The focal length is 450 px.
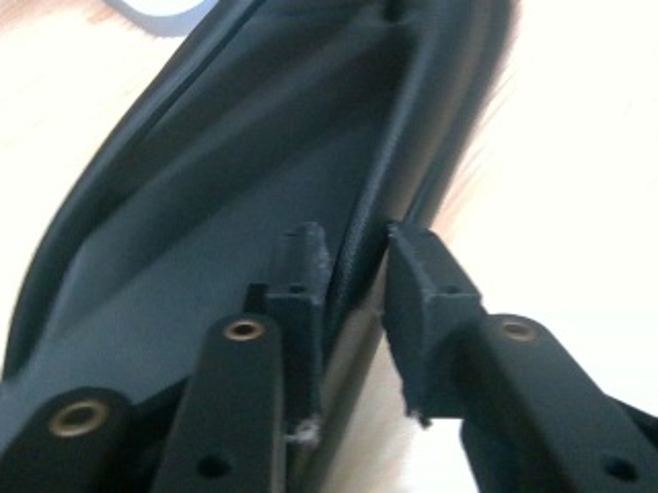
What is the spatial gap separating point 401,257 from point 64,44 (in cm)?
20.1

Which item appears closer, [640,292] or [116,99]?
[640,292]

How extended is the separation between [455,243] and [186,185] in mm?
101

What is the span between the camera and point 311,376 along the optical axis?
0.249 feet

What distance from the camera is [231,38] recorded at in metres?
0.19

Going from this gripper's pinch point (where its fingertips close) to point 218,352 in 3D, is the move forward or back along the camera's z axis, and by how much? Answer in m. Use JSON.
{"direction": "back", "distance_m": 0.047}

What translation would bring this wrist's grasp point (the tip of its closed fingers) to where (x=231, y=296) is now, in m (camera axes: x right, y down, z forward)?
(-0.037, 0.009, 0.030)

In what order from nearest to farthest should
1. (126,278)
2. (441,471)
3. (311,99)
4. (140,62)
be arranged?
(441,471)
(126,278)
(311,99)
(140,62)

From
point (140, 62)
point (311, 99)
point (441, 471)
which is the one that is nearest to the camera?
point (441, 471)

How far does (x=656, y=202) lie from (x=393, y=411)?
0.12 meters

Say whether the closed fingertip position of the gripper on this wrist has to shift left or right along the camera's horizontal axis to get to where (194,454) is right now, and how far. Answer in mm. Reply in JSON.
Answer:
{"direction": "left", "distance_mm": 21}

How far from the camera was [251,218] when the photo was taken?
0.16 meters

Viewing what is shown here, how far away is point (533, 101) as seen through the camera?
18.0 centimetres

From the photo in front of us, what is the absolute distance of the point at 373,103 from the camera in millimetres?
171

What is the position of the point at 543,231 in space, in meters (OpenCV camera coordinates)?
(0.075, -0.005, 0.158)

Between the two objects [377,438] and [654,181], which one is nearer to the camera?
[377,438]

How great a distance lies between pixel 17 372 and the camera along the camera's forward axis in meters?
0.14

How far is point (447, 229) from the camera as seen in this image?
0.16 m

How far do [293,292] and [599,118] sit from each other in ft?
0.52

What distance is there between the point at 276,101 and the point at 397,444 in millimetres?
130

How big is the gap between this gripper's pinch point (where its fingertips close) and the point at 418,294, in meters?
0.04

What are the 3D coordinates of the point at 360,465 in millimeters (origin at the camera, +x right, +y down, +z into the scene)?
(9, 64, 130)

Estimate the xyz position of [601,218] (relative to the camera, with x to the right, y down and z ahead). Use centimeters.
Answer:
(9.5, -1.0, 15.9)

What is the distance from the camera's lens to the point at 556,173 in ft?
0.55

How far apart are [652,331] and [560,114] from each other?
0.283 ft

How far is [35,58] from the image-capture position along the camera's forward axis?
200 mm

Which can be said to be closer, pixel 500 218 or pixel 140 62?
pixel 500 218
